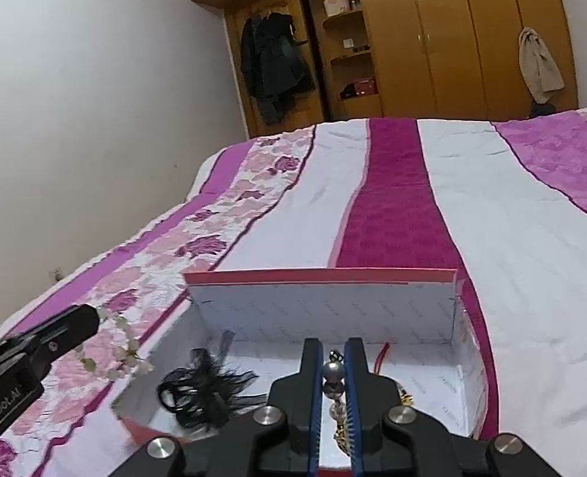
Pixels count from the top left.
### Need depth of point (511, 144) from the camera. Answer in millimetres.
about 882 millimetres

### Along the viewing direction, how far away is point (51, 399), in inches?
about 12.4 inches

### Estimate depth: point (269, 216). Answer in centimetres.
about 77.0 centimetres

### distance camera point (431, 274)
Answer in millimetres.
about 262 millimetres

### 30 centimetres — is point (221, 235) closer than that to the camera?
no

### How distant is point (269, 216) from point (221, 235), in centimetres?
about 12.0 centimetres

